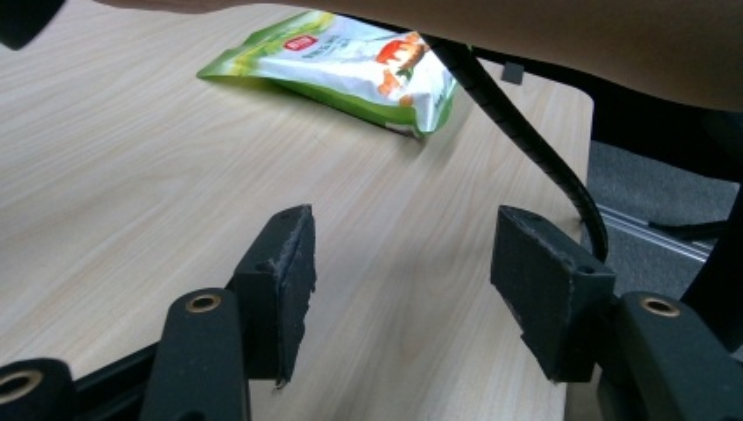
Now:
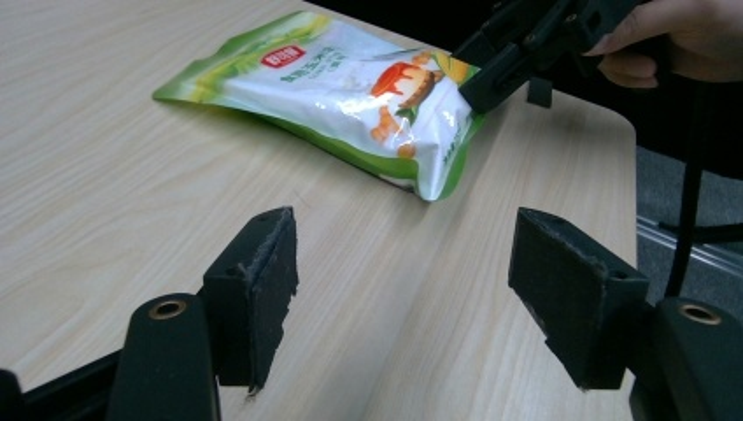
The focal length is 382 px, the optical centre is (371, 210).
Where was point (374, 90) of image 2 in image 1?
[378, 58]
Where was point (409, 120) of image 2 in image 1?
[406, 77]
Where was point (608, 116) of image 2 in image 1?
[571, 93]
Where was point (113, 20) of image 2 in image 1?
[156, 20]
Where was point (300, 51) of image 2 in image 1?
[313, 39]
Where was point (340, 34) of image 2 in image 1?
[344, 26]
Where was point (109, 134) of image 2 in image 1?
[165, 96]
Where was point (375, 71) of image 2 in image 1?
[377, 46]
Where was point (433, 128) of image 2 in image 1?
[426, 83]
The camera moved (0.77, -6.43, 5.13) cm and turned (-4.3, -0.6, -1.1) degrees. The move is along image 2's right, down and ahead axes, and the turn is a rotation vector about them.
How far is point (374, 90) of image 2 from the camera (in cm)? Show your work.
Match in image 1: (378, 58)
Lens distortion: small
With the camera's turn undone = (378, 58) rotated by (4.3, 0.6, 1.1) degrees = (386, 24)
Disparity in y = 24 - 90 = -66 px
Pixels from centre = 24 - 210 = -186 px
Depth = (focal length * move down - pixels from centre * move ahead) / disparity = (382 * (-6.43) - (-186) * 5.13) / (-66) = (-2456.26 - (-954.18)) / (-66) = -1502.08 / (-66) = 22.8 cm
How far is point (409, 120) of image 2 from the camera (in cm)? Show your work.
Match in image 1: (406, 77)
Lens distortion: small
With the camera's turn undone = (406, 77) rotated by (4.3, 0.6, 1.1) degrees = (414, 45)
Disparity in y = 45 - 120 = -75 px
Pixels from centre = 45 - 210 = -165 px
Depth = (focal length * move down - pixels from centre * move ahead) / disparity = (382 * (-6.43) - (-165) * 5.13) / (-75) = (-2456.26 - (-846.45)) / (-75) = -1609.81 / (-75) = 21.5 cm
